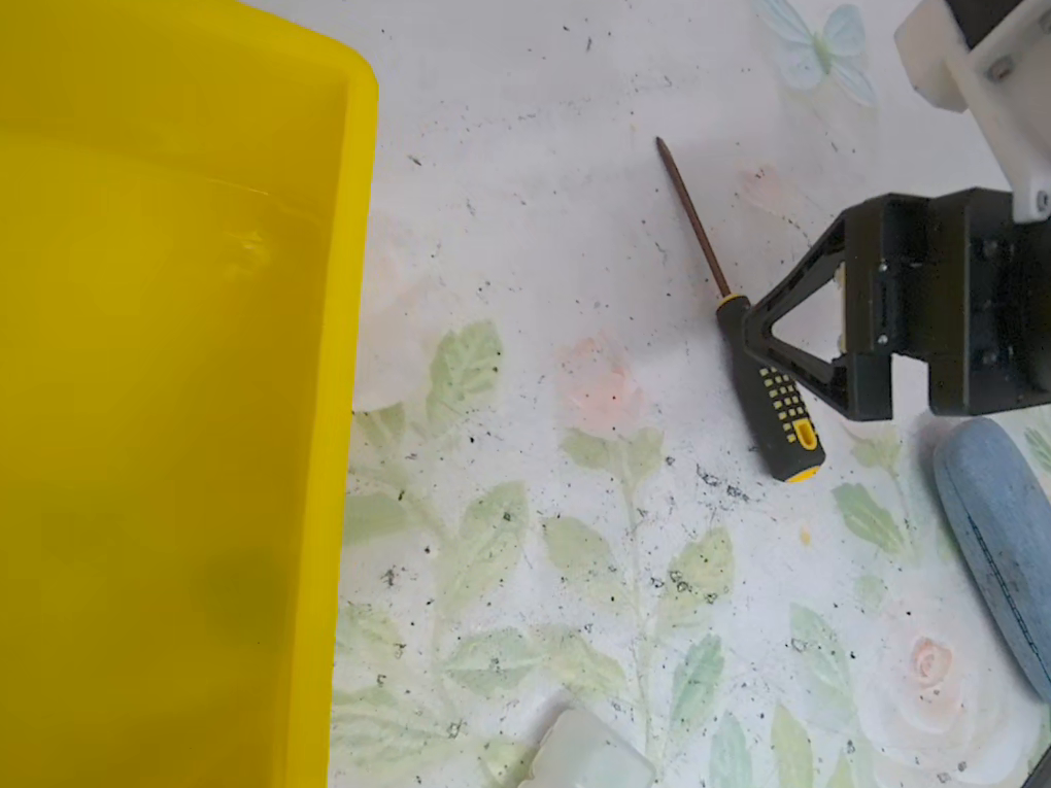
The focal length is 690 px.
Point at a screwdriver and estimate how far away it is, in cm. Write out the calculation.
Location: (789, 450)
Endpoints: (664, 141), (803, 479)
Span in the image = √((803 - 664)² + (479 - 141)²) = 365 px
Real span ≈ 17.8 cm
Distance from the camera = focal length · real span / span in the image = 690 · 17.8 / 365 = 33.6 cm
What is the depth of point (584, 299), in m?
0.314
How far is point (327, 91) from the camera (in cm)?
22.8
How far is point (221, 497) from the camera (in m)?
0.233
